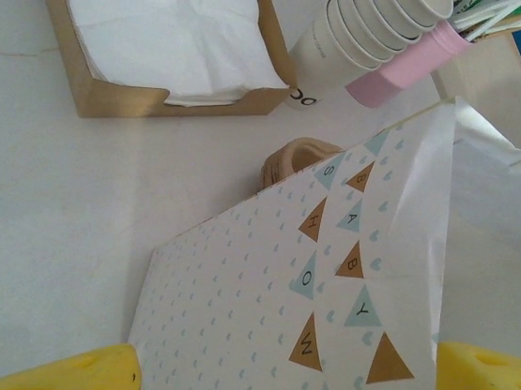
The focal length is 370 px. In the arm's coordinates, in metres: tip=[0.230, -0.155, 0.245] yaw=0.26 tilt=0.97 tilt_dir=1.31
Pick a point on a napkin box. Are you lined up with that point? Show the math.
Napkin box: at (98, 98)
Spot straight below the gripper: (103, 361)
Error right in the picture ≈ -0.040 m
Error up in the picture ≈ 0.193 m
Picture right, in the arm's axes = (cos(yaw), sin(yaw)) = (cos(0.26), sin(0.26)) = (0.966, 0.257)
Picture up, in the arm's axes = (-sin(yaw), cos(yaw)) = (-0.257, 0.966)
Move = error right * picture right + error up * picture up = -0.040 * (0.966, 0.257) + 0.193 * (-0.257, 0.966) = (-0.088, 0.176) m
New position = tip + move = (0.230, -0.155) + (-0.088, 0.176) = (0.142, 0.021) m
Length of the move = sqrt((-0.088)^2 + 0.176^2) = 0.197 m
Lined up (within 0.02 m)? 0.197 >= 0.02, so no
